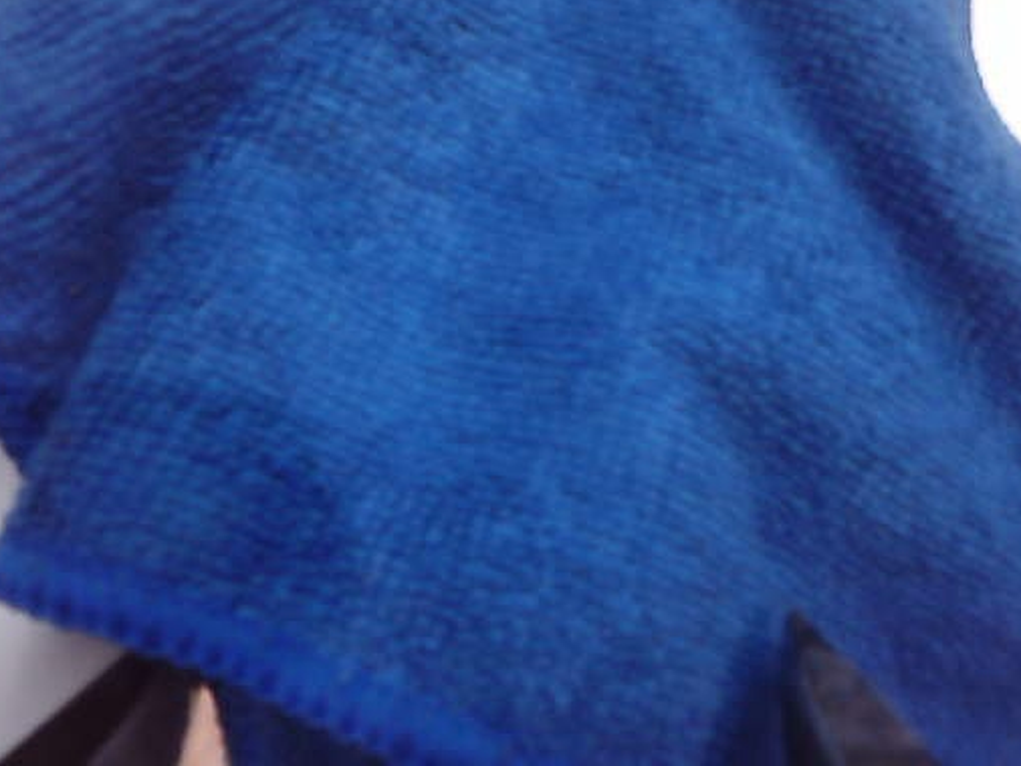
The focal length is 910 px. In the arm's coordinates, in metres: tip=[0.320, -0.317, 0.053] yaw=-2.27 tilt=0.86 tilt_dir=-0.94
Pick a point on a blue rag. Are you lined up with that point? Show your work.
Blue rag: pixel (499, 267)
Spot straight below the gripper: (482, 651)
Gap right in the picture ≈ -0.001 m
Gap up in the picture ≈ 0.041 m
Picture right, in the arm's axes = (cos(yaw), sin(yaw)) = (cos(-2.27), sin(-2.27)) = (-0.644, -0.765)
Picture up, in the arm's axes = (-sin(yaw), cos(yaw)) = (0.765, -0.644)
Move = gap right × picture right + gap up × picture up = -0.001 × (-0.644, -0.765) + 0.041 × (0.765, -0.644) = (0.032, -0.026) m
New position = tip + move = (0.320, -0.317) + (0.032, -0.026) = (0.352, -0.343) m
Distance to move = √(0.032² + (-0.026)²) = 0.041 m
Lined up (within 0.02 m)? 0.041 ≥ 0.02, so no
